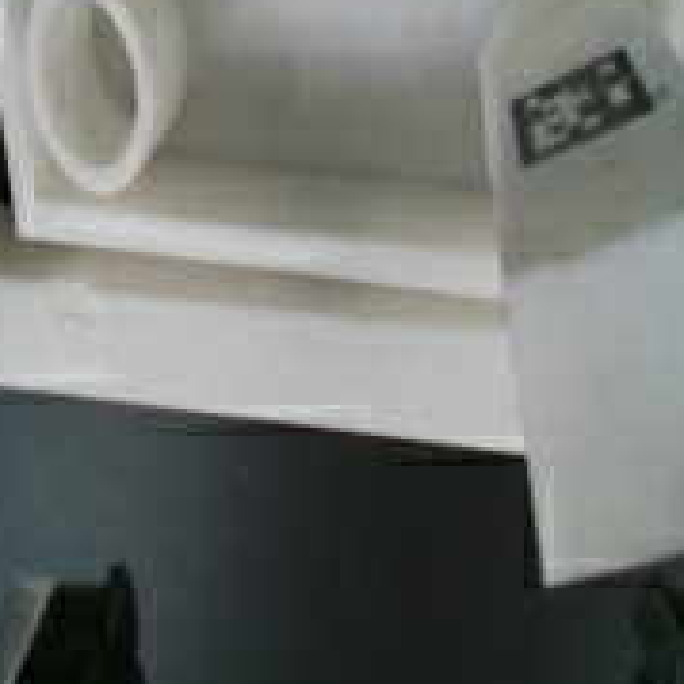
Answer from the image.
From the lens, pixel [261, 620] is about 23.1 centimetres away.
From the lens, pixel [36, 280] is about 16.7 centimetres away.
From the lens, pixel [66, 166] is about 15.3 centimetres away.
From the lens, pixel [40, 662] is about 7.5 centimetres away.
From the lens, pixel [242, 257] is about 15.2 centimetres away.
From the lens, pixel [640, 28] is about 10.6 centimetres away.
